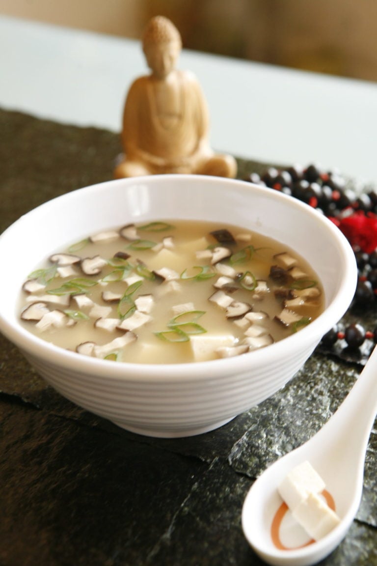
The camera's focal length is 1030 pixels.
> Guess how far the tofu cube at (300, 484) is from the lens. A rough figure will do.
~34 cm
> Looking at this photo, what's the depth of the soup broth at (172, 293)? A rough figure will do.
~39 cm
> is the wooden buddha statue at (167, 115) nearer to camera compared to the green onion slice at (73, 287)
no
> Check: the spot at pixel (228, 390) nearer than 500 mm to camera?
yes
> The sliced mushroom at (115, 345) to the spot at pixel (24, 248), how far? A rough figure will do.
~6 cm
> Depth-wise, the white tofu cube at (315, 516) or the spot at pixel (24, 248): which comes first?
the white tofu cube at (315, 516)
